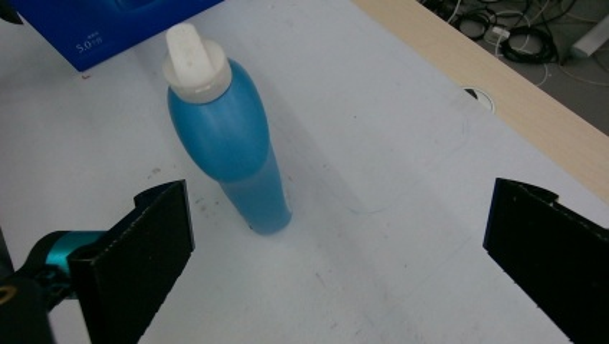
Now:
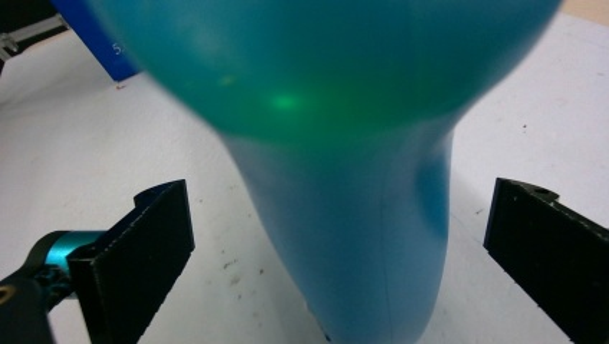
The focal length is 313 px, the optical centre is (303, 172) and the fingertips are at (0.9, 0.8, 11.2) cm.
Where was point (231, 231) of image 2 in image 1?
[197, 183]
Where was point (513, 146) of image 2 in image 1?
[347, 130]
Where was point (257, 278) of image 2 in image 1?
[215, 206]
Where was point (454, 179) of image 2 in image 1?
[314, 148]
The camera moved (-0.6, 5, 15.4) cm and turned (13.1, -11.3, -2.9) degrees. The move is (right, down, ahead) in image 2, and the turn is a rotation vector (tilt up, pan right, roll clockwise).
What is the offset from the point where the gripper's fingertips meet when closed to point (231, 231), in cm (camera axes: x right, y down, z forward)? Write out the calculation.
Same point in image 1: (197, 183)
Lens distortion: small
With the camera's turn undone = (197, 183) rotated by (-13.1, 11.3, 2.9) degrees = (258, 251)
Disparity in x = 258 - 231 = 27 px
Pixels from centre = 258 - 303 = -45 px
Depth = (focal length * move right - pixels from centre * move ahead) / disparity = (313 * (-0.6) - (-45) * 15.4) / 27 = (-187.8 - (-693)) / 27 = 505.2 / 27 = 18.7 cm
Right of the camera = (x - centre x) * depth / focal length = (231 - 303) * 18.7 / 313 = -4.3 cm
Down from the camera = (y - centre y) * depth / focal length = (231 - 172) * 18.7 / 313 = 3.5 cm
Offset = (right, down, depth) - fingertips = (-4.3, 3.5, 18.7) - (0.9, 0.8, 11.2) = (-5.2, 2.7, 7.5) cm
Between the fingers? no
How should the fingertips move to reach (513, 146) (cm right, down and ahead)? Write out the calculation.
Same point in image 1: (347, 130)
Lens distortion: small
With the camera's turn undone = (347, 130) rotated by (-13.1, 11.3, 2.9) degrees = (413, 206)
Disparity in x = 413 - 513 = -100 px
Pixels from centre = 413 - 303 = 110 px
Depth = (focal length * move right - pixels from centre * move ahead) / disparity = (313 * (-0.6) - 110 * 15.4) / (-100) = (-187.8 - 1694) / (-100) = -1881.8 / (-100) = 18.8 cm
Right of the camera ~ 12.8 cm
Down from the camera ~ -1.6 cm
Offset = (right, down, depth) - fingertips = (12.8, -1.6, 18.8) - (0.9, 0.8, 11.2) = (11.9, -2.4, 7.6) cm
Between the fingers? no
